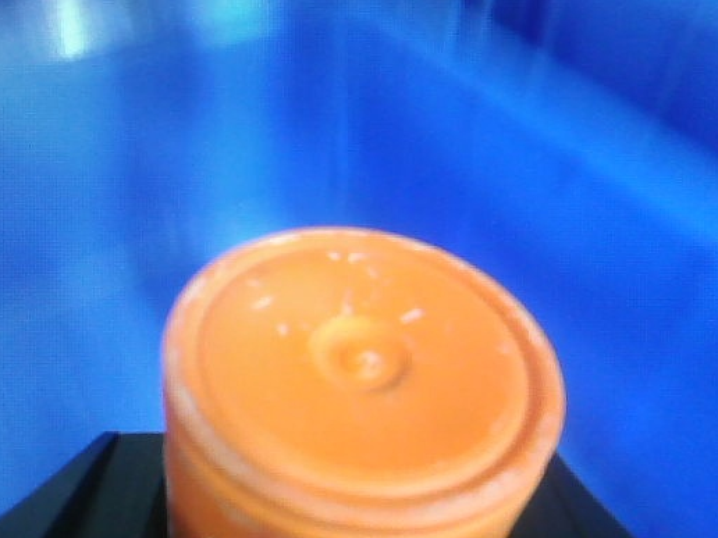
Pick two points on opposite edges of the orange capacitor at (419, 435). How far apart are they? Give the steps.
Actual size ≈ 4.5 cm
Edge pixels: (166, 435), (560, 435)
Size in pixels = 560 - 166 = 394 px
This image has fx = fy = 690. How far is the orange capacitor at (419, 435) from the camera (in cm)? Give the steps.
Depth = focal length * actual size / size in pixels = 690 * 4.5 / 394 = 7.9 cm
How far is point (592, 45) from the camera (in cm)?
42.2
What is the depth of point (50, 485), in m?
0.09
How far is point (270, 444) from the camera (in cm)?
7.4
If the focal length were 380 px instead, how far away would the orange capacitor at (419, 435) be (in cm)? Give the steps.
Depth = focal length * actual size / size in pixels = 380 * 4.5 / 394 = 4.3 cm
